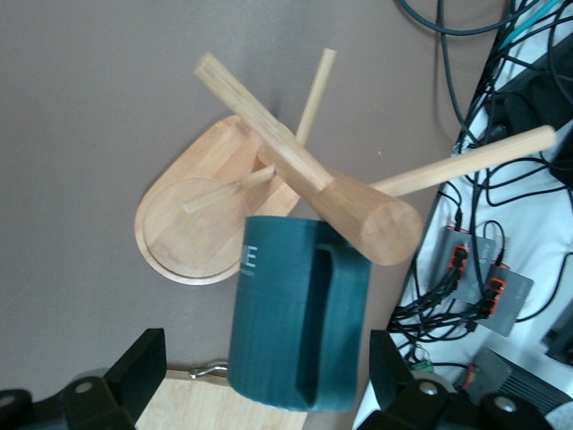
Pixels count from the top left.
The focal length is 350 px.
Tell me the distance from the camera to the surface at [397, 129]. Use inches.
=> 16.5
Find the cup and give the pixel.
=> [299, 313]
